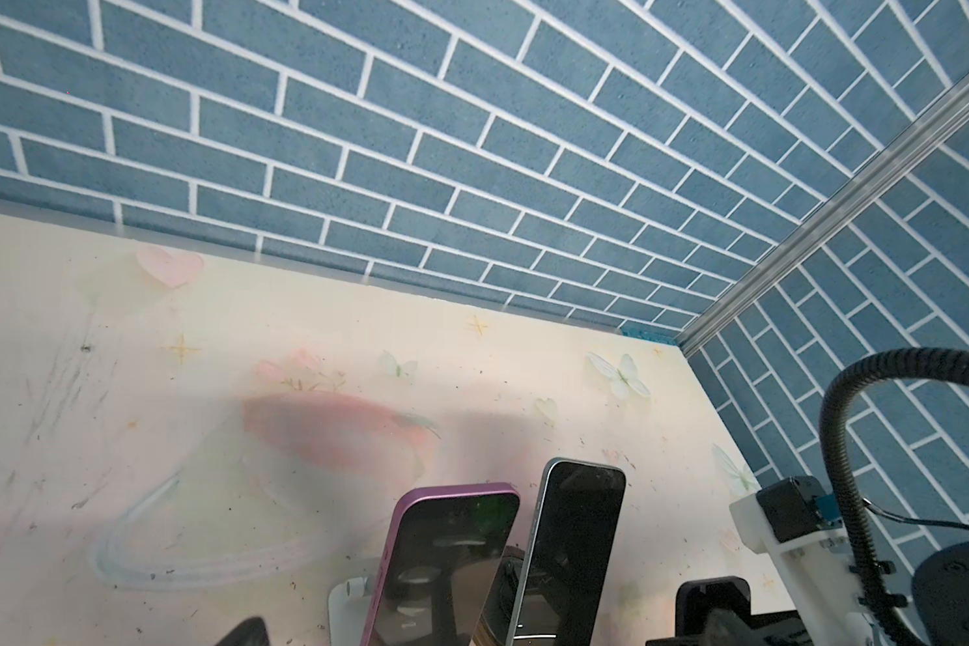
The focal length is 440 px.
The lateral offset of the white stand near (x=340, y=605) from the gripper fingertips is 0.104 metres left.
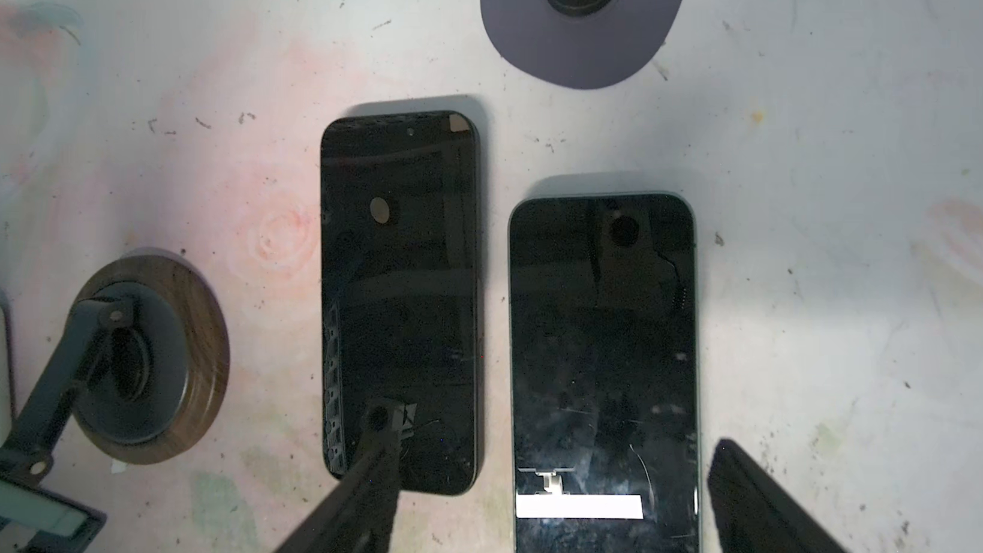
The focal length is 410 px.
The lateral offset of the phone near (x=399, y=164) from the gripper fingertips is 0.062 metres left.
